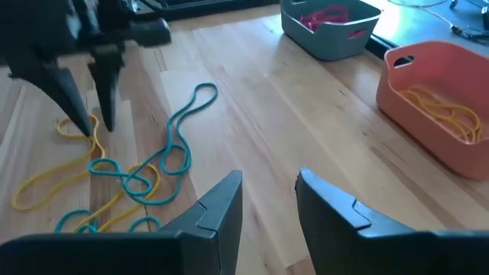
The orange basket seen at (447, 69) sits on which side of the fingers, left or right?
A) left B) right
B
Gripper needs to go left or right to reach the teal basket seen at (330, 43)?
A) left B) right
B
Where along the depth axis is the orange basket seen at (447, 69), counting from the camera?
A) 8.0 centimetres B) 15.3 centimetres C) 55.6 centimetres D) 29.2 centimetres
D
Where along the depth axis is the teal basket seen at (330, 43), counting from the camera?
A) 19.9 centimetres B) 34.3 centimetres
B
I'm the arm. In my wrist camera, how far is the teal basket seen at (330, 43) above or below where I'm pointing?
A) 5.8 centimetres up B) 5.8 centimetres down
A
